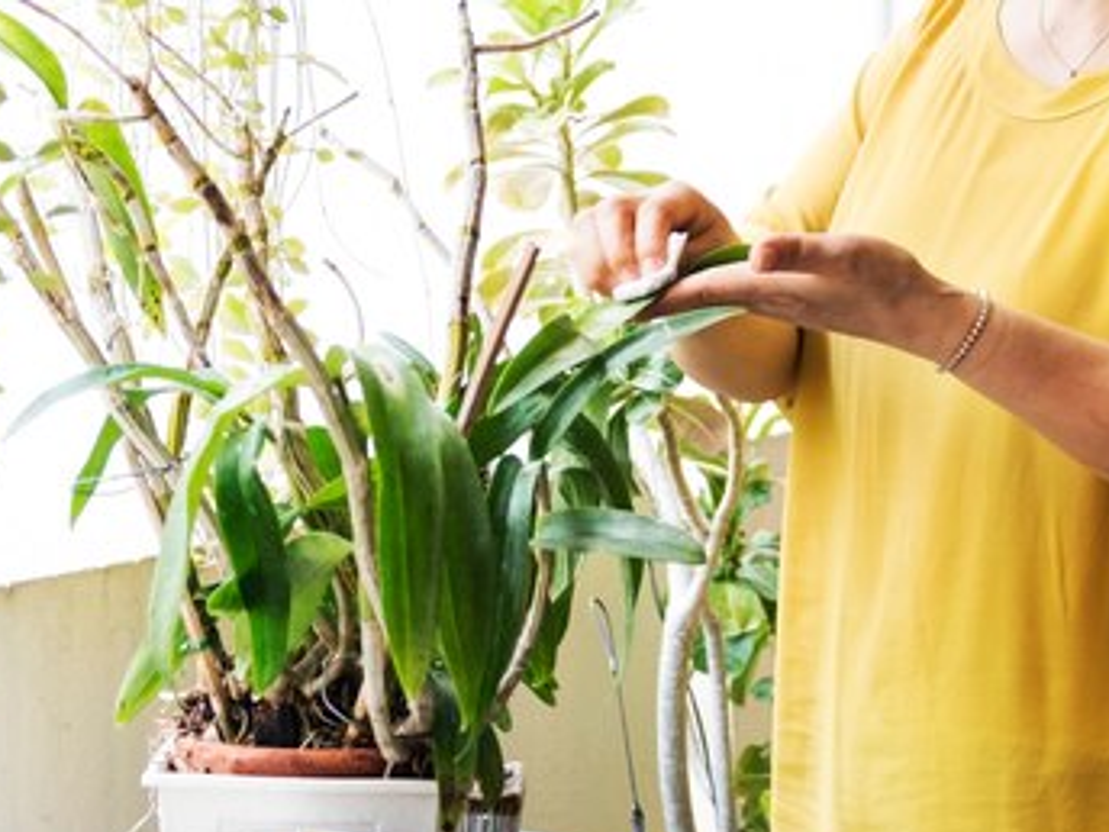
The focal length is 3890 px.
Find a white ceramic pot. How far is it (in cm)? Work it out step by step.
Pixel: (291, 807)
Opposite edges: (153, 801), (440, 814)
Size in pixels = sqrt((440 - 153)**2 + (814 - 801)**2) = 287 px
True size ~ 17.1 cm
Distance from the camera = focal length * true size / size in pixels = 3890 * 17.1 / 287 = 231.8 cm
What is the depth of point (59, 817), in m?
2.681
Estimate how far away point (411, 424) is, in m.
2.175
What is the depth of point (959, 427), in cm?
223.9
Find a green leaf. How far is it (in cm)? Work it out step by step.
Pixel: (404, 514)
Opposite edges: (394, 359), (417, 698)
Size in pixels = sqrt((417 - 394)**2 + (698 - 359)**2) = 340 px
True size ~ 19.0 cm
Distance from the camera = focal length * true size / size in pixels = 3890 * 19.0 / 340 = 217.4 cm
